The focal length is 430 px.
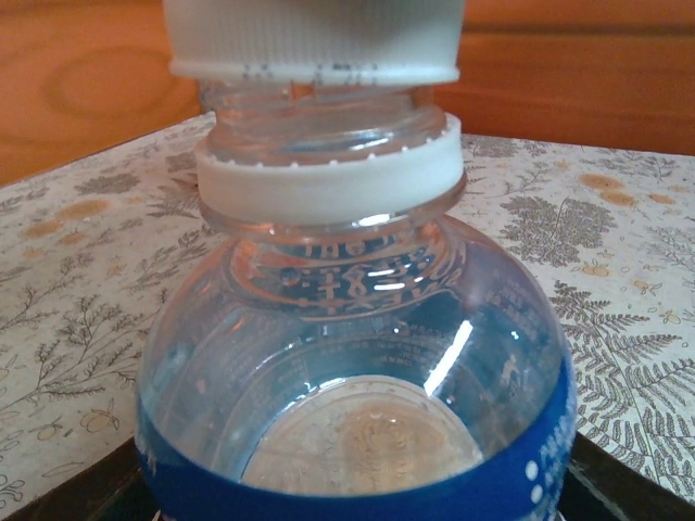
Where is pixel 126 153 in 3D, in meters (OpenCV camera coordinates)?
(-0.268, -0.128, 0.508)

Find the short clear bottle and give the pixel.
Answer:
(358, 358)

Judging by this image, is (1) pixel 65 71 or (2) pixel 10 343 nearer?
(2) pixel 10 343

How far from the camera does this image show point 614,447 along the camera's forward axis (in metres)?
0.17

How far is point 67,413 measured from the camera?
189 mm

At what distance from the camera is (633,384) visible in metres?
0.20

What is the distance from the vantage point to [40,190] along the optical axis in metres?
0.41

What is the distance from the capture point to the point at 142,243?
1.047 ft

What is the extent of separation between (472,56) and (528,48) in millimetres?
67

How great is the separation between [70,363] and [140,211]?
18.4cm

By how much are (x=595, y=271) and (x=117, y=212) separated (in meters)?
0.38

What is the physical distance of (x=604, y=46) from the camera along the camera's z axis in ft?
1.63

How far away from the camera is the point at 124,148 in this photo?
1.723 feet

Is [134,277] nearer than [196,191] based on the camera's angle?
Yes

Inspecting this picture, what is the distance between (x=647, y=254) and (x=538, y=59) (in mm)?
336

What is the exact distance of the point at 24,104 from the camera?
0.47 m

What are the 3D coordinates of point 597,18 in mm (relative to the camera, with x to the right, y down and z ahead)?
(291, -281, 488)
